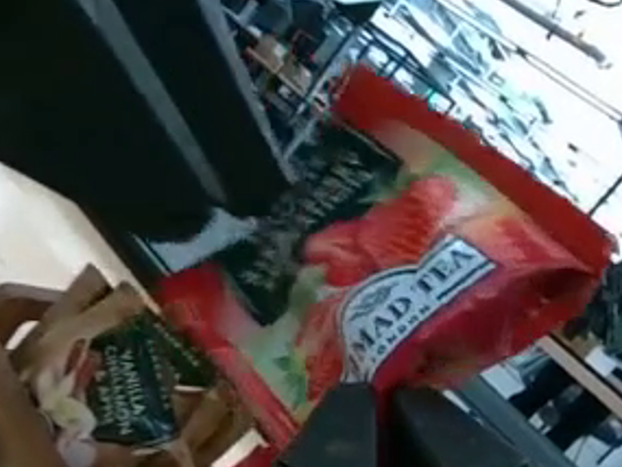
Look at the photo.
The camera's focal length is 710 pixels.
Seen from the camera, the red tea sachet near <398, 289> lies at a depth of 4.3 inches.
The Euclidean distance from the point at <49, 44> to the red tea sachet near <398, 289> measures 2.5 inches.
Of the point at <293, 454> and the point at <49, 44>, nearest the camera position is the point at <293, 454>.
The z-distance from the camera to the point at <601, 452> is 99.0 inches.
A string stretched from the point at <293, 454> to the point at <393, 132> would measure 2.6 inches.
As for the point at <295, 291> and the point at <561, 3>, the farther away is the point at <561, 3>.
